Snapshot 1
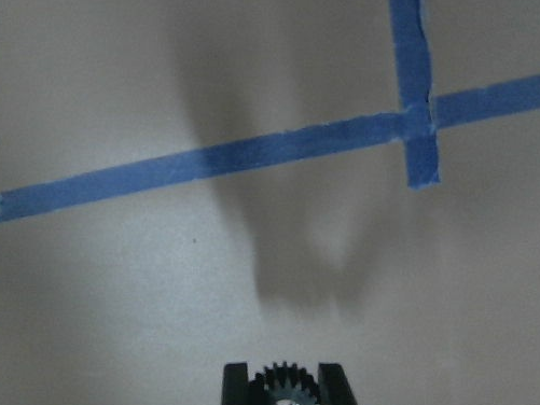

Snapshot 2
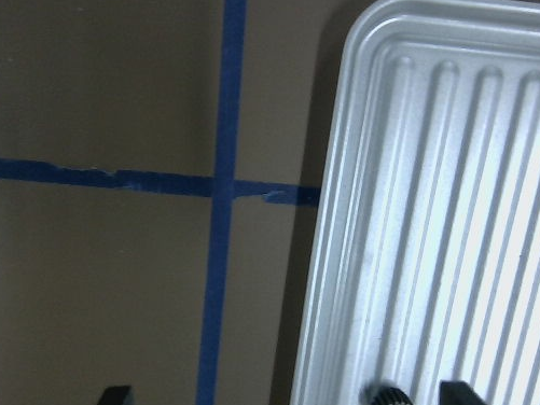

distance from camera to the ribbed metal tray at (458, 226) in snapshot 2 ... 10 inches
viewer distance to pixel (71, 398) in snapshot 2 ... 10 inches
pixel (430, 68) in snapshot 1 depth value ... 6 inches
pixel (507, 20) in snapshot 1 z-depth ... 6 inches
